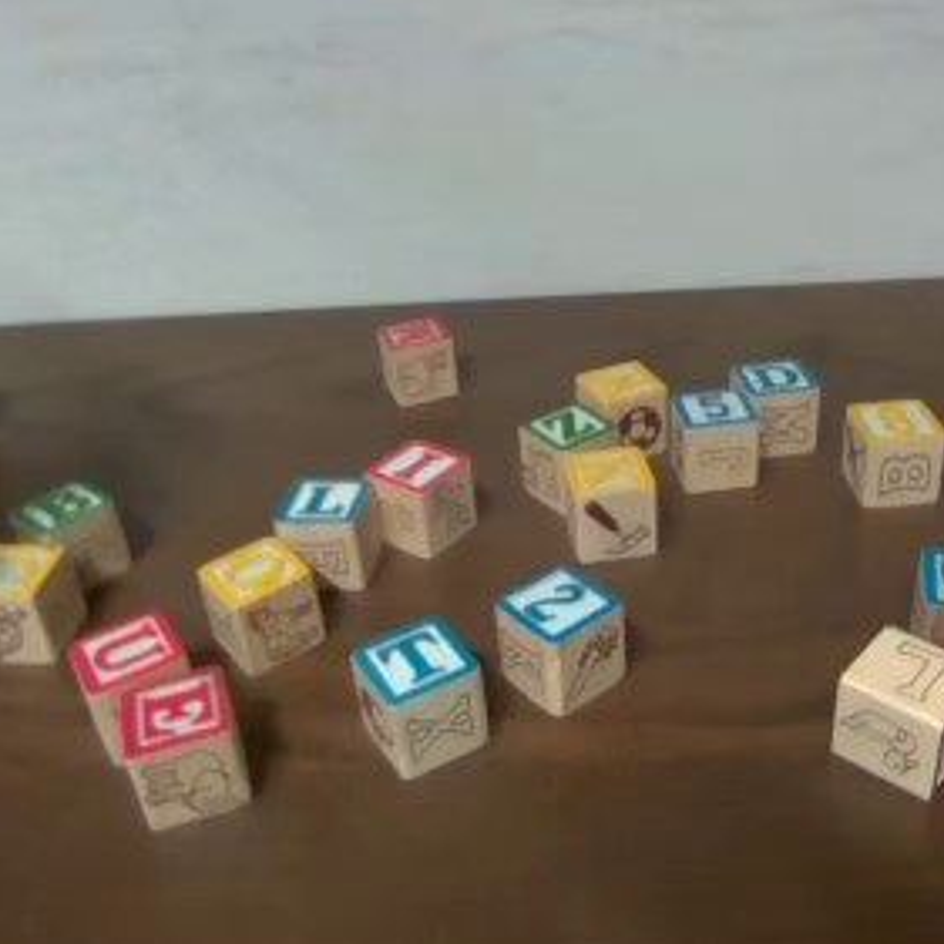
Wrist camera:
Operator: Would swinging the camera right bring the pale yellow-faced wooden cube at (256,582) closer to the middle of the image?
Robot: no
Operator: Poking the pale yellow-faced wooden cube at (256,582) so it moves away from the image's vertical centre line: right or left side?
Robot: right
